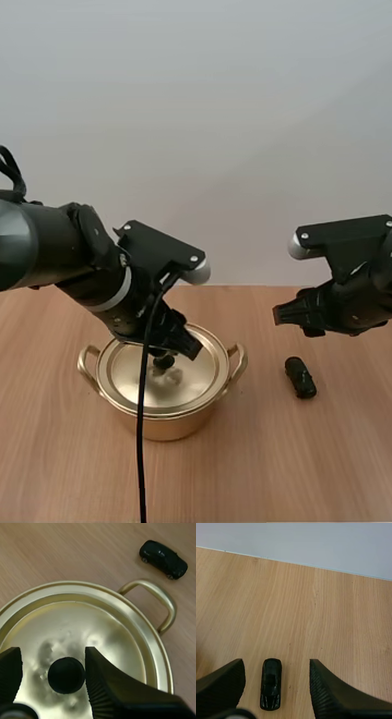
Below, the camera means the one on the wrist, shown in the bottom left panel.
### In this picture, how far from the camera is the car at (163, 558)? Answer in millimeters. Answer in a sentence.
From the lens, the car at (163, 558) is about 236 millimeters away.

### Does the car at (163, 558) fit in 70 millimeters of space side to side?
yes

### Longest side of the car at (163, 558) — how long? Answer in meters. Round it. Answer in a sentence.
The maximum extent of the car at (163, 558) is roughly 0.07 meters.

